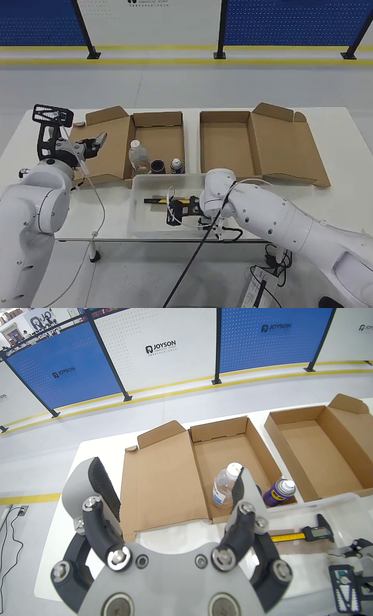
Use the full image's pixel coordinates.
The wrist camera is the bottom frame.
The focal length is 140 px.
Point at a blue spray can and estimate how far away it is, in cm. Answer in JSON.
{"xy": [278, 493], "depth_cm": 31.7}
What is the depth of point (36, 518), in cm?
134.1
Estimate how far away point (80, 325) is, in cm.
152.2
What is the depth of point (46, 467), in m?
1.728
